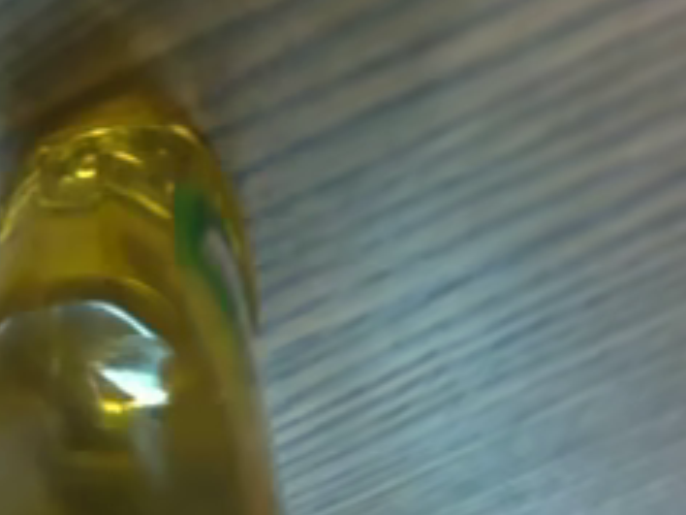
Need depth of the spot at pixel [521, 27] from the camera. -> 6.9 inches
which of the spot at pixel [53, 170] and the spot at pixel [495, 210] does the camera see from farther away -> the spot at pixel [495, 210]
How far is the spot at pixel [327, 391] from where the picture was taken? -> 8.0 inches
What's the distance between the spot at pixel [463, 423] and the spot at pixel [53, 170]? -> 4.1 inches
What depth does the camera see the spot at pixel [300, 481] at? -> 8.4 inches
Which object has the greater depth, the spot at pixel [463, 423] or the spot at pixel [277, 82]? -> the spot at pixel [463, 423]
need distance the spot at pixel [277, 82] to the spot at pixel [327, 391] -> 2.7 inches
